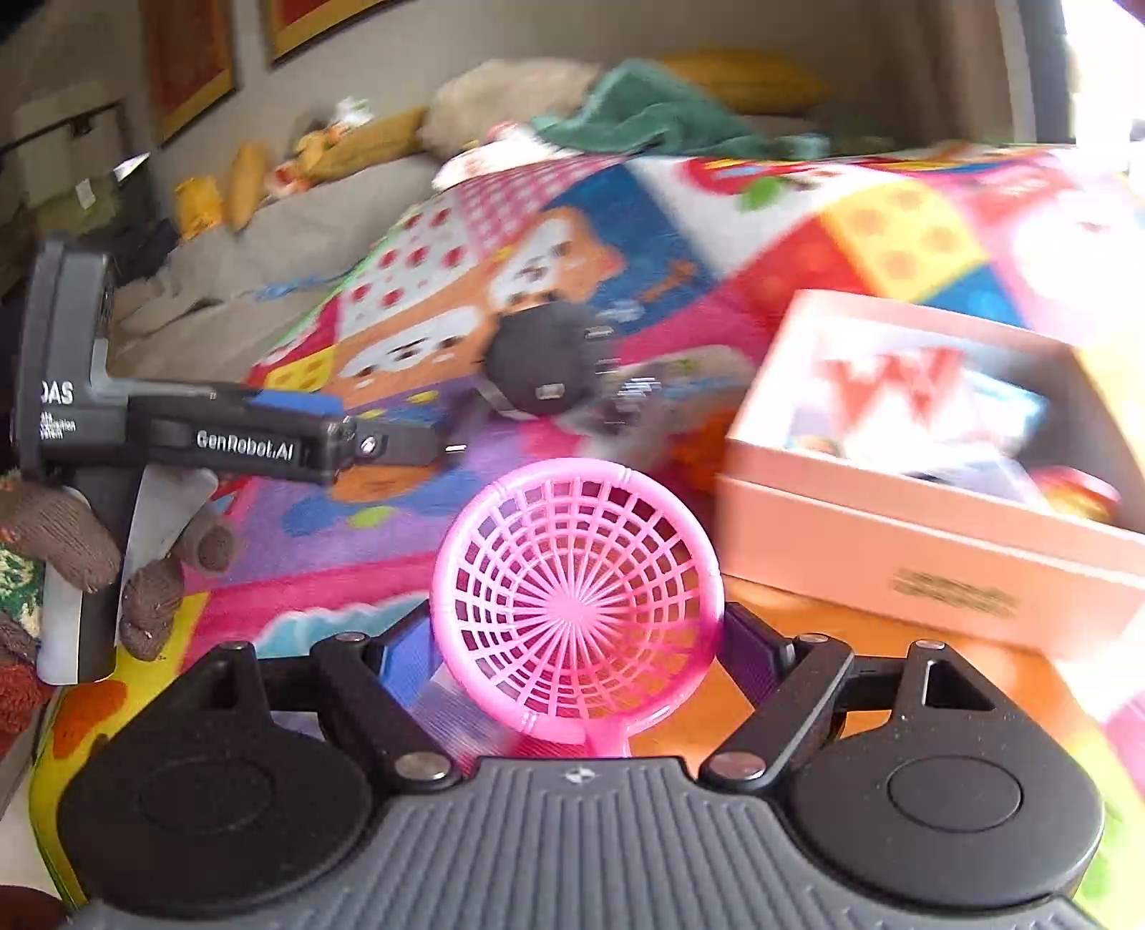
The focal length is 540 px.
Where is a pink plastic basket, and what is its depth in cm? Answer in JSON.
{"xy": [578, 595], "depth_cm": 14.0}
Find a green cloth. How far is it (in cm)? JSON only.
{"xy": [642, 108], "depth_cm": 77.0}
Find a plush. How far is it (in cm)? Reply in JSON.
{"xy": [499, 91], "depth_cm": 86.0}
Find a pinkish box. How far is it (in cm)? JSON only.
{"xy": [816, 524], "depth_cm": 18.4}
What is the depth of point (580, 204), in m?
0.48
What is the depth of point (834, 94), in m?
0.70
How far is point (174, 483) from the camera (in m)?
0.16
